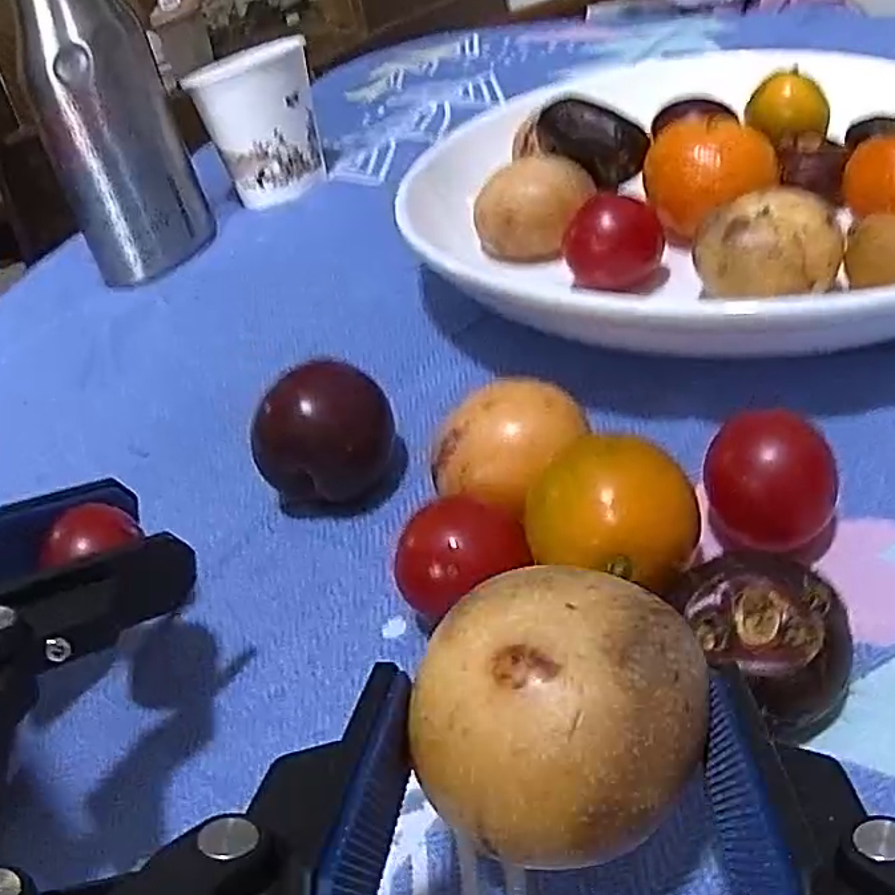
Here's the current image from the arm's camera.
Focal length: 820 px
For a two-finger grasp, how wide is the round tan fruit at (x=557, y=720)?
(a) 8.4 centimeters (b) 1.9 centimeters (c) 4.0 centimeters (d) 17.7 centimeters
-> c
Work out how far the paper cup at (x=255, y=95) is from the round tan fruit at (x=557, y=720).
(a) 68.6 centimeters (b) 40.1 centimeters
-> b
